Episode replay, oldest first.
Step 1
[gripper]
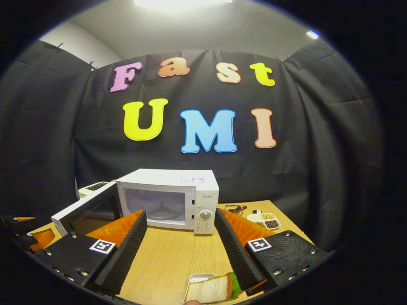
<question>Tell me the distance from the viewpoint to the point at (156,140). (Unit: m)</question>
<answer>Around 0.807 m.</answer>
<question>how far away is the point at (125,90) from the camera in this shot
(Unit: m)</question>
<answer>I'd say 0.798 m.</answer>
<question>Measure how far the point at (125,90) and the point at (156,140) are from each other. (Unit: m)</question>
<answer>Straight line: 0.530 m.</answer>
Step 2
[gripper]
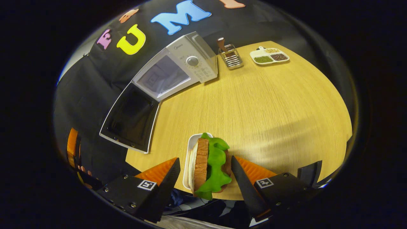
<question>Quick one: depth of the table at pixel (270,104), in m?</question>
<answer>0.222 m from the camera.</answer>
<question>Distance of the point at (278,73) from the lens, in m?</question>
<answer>Maybe 0.246 m.</answer>
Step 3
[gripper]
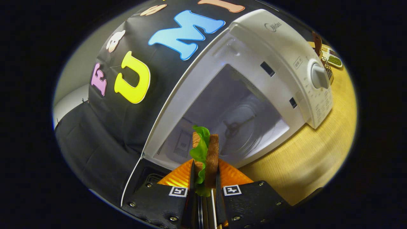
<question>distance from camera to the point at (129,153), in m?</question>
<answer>The depth is 0.726 m.</answer>
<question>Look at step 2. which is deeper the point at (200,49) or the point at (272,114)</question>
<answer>I'd go with the point at (200,49).</answer>
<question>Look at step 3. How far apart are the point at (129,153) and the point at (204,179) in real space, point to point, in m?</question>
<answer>The distance is about 1.001 m.</answer>
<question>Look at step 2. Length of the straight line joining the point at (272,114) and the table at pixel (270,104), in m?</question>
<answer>I get 0.032 m.</answer>
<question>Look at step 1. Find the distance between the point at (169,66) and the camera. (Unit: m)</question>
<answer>Estimated at 0.824 m.</answer>
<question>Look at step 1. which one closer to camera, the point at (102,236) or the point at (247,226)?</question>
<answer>It looks like the point at (102,236) is nearer.</answer>
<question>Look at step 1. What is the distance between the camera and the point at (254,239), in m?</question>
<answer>It's 0.083 m away.</answer>
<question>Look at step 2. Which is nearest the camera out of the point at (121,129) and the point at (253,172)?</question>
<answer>The point at (253,172), it seems.</answer>
